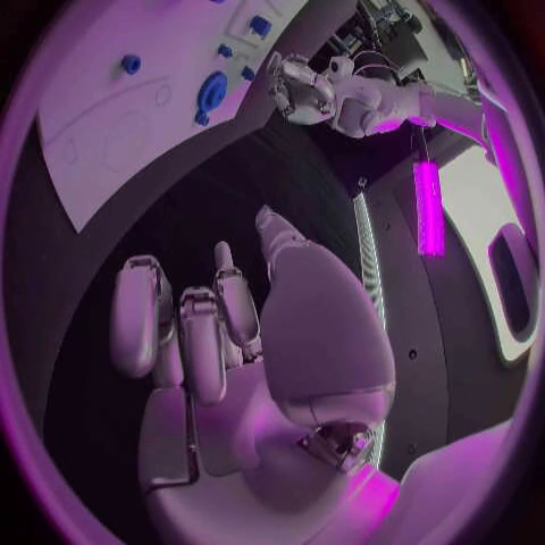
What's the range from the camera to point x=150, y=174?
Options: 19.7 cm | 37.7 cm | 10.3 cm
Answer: 19.7 cm
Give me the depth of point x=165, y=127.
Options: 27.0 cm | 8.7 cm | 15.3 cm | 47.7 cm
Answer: 15.3 cm
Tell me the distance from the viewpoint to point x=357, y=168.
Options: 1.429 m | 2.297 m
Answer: 2.297 m
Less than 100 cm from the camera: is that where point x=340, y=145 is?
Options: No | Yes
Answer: No
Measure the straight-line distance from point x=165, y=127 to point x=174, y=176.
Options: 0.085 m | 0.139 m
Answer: 0.139 m
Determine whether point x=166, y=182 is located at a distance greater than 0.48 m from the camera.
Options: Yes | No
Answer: No
